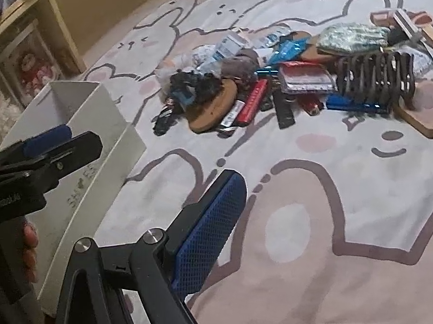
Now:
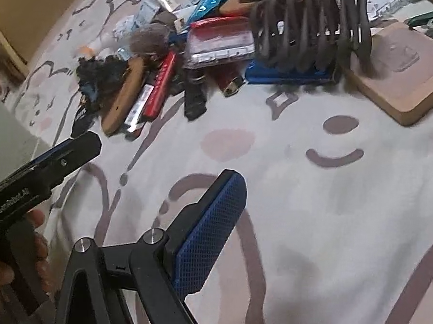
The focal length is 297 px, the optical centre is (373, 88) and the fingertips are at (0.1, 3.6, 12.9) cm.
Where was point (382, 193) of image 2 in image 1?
[416, 171]
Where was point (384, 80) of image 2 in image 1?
[419, 112]
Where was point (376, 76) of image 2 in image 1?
[414, 110]
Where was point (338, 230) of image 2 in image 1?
[390, 188]
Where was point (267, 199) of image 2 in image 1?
[346, 173]
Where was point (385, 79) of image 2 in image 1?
[420, 111]
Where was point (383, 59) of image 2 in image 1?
[418, 100]
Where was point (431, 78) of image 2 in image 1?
out of view
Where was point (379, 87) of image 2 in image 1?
[416, 116]
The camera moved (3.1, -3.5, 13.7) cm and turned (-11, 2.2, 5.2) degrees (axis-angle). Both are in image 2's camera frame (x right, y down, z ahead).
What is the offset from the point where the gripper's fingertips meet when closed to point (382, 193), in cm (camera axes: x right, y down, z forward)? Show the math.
Same point in image 1: (416, 171)
Lens distortion: small
With the camera's turn undone = (416, 171) rotated by (11, -2.2, -5.2) degrees = (408, 108)
Disparity in y = 108 − 193 = -85 px
Pixels from centre = 108 − 88 = 20 px
Depth = (focal length × move down − pixels from centre × move ahead) ÷ disparity = (297 × (-3.5) − 20 × 13.7) ÷ (-85) = (-1039.5 − 274) ÷ (-85) = -1313.5 ÷ (-85) = 15.5 cm
Right of the camera ≈ 0.5 cm
Down from the camera ≈ 5.7 cm
From the fingertips = (right, down, depth) − fingertips = (0.5, 5.7, 15.5) − (0.1, 3.6, 12.9) = (0.4, 2.1, 2.6) cm
Is that point where the fingertips would close? no
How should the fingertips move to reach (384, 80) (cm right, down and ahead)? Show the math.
Same point in image 1: (419, 112)
Lens distortion: small
With the camera's turn undone = (419, 112) rotated by (11, -2.2, -5.2) degrees = (407, 51)
Disparity in y = 51 − 80 = -29 px
Pixels from centre = 51 − 88 = -37 px
Depth = (focal length × move down − pixels from centre × move ahead) ÷ disparity = (297 × (-3.5) − (-37) × 13.7) ÷ (-29) = (-1039.5 − (-506.9)) ÷ (-29) = -532.6 ÷ (-29) = 18.4 cm
Right of the camera = (x − centre x) × depth ÷ focal length = (384 − 373) × 18.4 ÷ 297 = 0.7 cm
Down from the camera = (y − centre y) × depth ÷ focal length = (80 − 88) × 18.4 ÷ 297 = -0.5 cm
From the fingertips = (right, down, depth) − fingertips = (0.7, -0.5, 18.4) − (0.1, 3.6, 12.9) = (0.6, -4.1, 5.5) cm
Is that point where the fingertips would close? no
